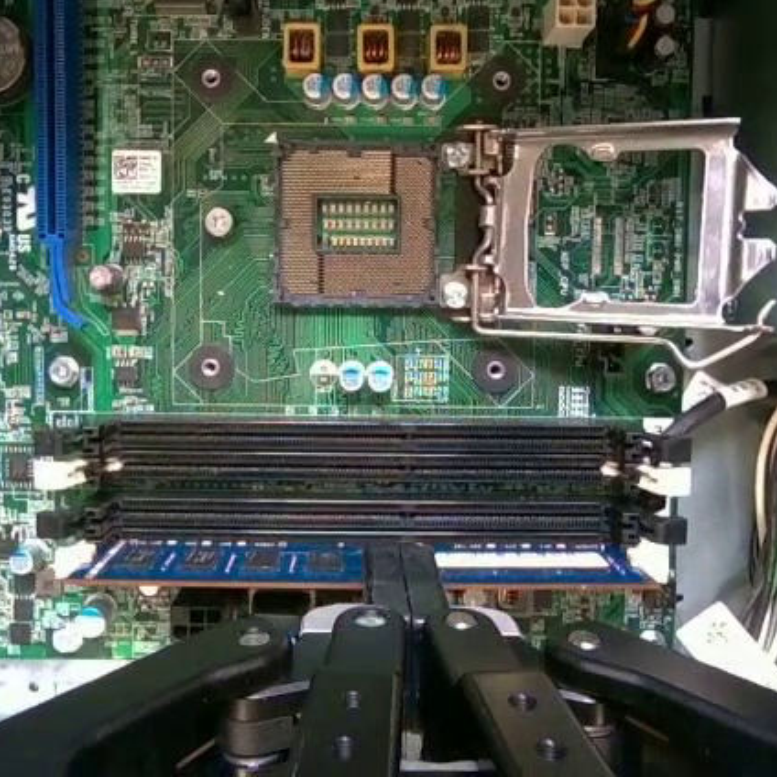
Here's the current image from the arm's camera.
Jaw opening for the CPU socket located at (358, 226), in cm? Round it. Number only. 4
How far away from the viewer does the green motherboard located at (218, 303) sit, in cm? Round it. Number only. 19
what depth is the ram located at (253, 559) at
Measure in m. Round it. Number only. 0.18
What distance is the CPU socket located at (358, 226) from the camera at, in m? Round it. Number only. 0.19
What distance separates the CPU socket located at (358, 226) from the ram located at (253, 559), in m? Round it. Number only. 0.09
